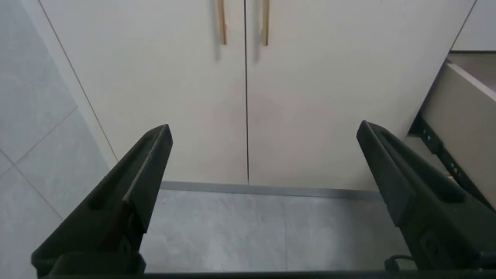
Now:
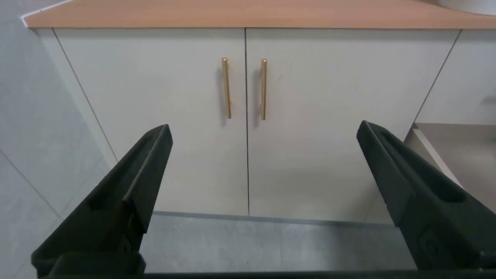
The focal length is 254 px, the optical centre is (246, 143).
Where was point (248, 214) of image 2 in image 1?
[247, 183]
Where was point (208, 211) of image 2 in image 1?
[202, 180]
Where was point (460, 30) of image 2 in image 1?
out of view
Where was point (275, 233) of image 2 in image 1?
[278, 207]
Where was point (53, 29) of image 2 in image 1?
out of view
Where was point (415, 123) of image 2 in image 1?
[450, 55]
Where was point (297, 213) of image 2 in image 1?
[303, 181]
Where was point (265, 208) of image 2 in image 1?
[267, 176]
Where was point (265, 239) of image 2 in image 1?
[267, 213]
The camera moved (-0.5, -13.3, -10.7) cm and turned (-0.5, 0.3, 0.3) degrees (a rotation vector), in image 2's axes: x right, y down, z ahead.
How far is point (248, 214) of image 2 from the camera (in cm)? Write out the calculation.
In image 1: (247, 183)
Lens distortion: small
Without the rotation = (247, 183) rotated by (0.5, -0.3, -0.3) degrees = (246, 181)
Parallax in y = 181 − 214 = -33 px
Pixels from centre = 181 − 143 = 38 px
Depth = (focal length × move down − pixels from centre × move ahead) / parallax = (254 × (-13.3) − 38 × (-10.7)) / (-33) = (-3378.2 − (-406.6)) / (-33) = -2971.6 / (-33) = 90.0 cm
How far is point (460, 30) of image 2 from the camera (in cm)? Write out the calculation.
In image 1: out of view, so can't triangulate
Depth ≈ 45.2 cm
